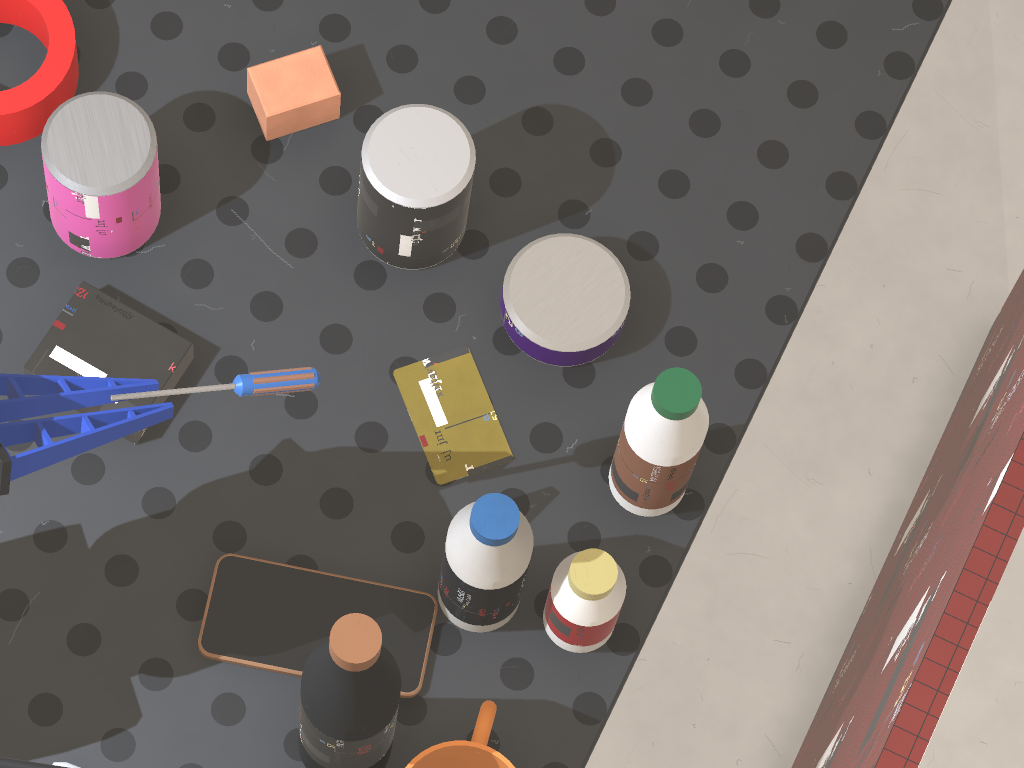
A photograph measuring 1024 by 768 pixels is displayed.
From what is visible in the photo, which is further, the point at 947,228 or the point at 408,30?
the point at 947,228

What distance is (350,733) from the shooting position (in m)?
1.984

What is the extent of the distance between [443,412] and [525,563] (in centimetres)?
18.1

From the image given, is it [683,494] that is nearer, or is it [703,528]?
[683,494]

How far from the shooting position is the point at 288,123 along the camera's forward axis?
225.0 centimetres

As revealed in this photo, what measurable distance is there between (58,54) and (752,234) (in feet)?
1.585

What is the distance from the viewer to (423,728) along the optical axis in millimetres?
2126

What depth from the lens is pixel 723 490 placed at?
290.0cm

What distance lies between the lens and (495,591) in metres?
2.070

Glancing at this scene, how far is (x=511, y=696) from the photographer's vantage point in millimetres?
2138

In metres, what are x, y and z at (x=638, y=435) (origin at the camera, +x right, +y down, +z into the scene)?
(0.079, 0.032, 2.079)

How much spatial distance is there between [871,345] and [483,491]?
2.791 feet

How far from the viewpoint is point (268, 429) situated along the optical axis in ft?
7.187

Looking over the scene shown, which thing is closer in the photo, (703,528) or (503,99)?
(503,99)

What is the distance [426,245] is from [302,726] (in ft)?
1.140

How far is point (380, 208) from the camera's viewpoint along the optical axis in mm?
2161

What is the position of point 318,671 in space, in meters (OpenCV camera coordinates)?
(-0.114, 0.169, 1.963)

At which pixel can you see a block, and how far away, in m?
(293, 92), 2.235 m
